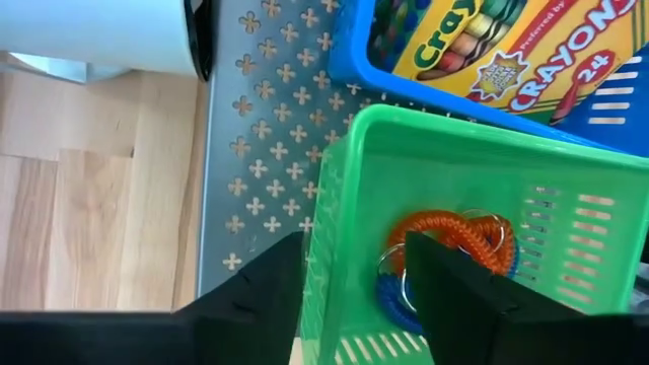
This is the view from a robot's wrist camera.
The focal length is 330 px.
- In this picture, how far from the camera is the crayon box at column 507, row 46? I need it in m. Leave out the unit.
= 0.124
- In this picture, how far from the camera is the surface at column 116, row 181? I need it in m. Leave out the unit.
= 0.232
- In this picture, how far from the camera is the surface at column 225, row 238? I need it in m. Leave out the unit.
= 0.133
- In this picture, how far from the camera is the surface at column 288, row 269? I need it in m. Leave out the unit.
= 0.078
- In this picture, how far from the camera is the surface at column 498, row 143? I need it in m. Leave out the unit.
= 0.103
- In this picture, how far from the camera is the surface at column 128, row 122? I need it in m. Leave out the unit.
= 0.229
